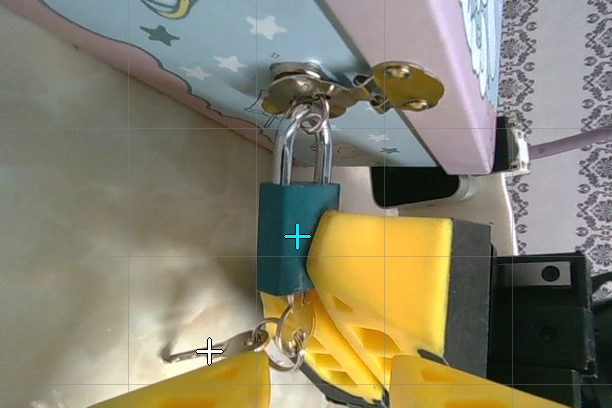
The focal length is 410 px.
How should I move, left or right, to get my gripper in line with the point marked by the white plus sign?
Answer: left
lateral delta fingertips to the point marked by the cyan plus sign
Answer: left 0.008m
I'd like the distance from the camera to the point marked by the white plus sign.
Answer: 0.127m
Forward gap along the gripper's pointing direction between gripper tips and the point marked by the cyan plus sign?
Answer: 0.014m
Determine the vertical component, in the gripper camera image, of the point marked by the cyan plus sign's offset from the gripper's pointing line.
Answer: up 0.028m
